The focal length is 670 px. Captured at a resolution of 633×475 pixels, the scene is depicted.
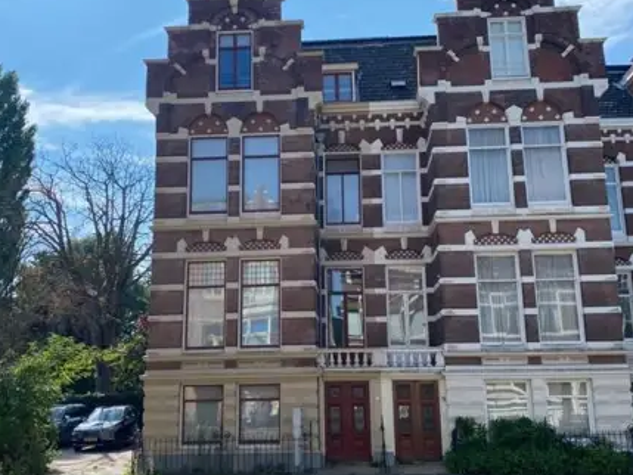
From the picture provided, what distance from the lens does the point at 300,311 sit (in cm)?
1992

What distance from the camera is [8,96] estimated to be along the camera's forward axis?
127 feet

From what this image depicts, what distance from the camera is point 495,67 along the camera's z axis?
70.3ft

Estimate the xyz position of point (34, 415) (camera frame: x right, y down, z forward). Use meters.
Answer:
(-7.81, 4.92, 18.48)

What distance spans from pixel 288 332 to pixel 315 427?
9.20 ft

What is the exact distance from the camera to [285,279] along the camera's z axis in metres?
20.2

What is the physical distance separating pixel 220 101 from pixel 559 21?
11271 millimetres

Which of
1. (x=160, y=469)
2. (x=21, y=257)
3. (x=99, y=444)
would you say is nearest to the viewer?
(x=160, y=469)

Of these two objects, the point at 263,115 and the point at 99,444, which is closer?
the point at 263,115

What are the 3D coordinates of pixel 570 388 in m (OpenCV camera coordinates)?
(7.35, 4.38, 19.42)

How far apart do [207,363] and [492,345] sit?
27.6 ft

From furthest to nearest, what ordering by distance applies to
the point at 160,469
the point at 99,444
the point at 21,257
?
the point at 21,257 > the point at 99,444 > the point at 160,469

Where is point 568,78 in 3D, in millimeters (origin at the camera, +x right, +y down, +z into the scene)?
(7978, -5020, 21067)

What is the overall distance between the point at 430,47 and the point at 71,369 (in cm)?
1512

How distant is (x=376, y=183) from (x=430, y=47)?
4.71 metres

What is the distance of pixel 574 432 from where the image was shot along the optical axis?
62.4ft

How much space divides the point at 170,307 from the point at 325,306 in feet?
16.5

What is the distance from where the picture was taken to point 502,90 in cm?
2110

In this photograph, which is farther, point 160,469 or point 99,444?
point 99,444

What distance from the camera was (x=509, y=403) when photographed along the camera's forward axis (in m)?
19.5

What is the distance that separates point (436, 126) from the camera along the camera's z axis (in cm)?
2104

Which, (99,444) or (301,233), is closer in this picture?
(301,233)

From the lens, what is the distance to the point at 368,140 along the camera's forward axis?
22751 millimetres
